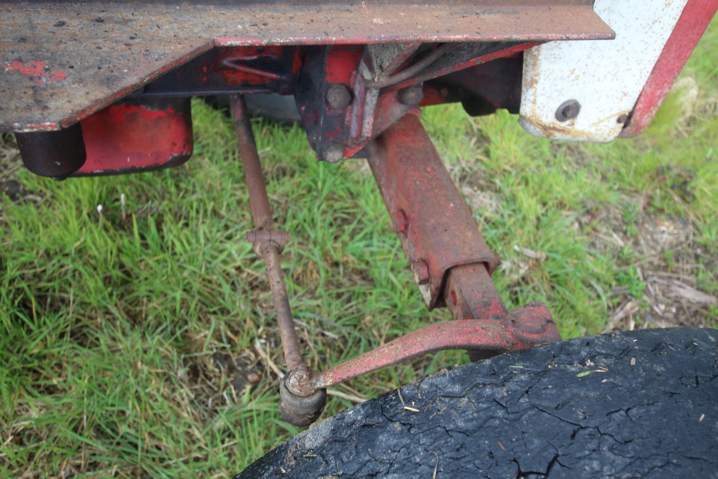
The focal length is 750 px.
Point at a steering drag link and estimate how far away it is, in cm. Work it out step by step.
Location: (269, 253)
Opposite edges: (235, 95), (306, 425)
Apparent size = √((306 - 235)² + (425 - 95)²) = 338 px
True size ≈ 45.0 cm
Distance = focal length × true size / apparent size = 750 × 45.0 / 338 = 99.9 cm
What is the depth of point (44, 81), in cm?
66.5
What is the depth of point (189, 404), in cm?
112.1
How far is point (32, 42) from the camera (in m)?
0.68
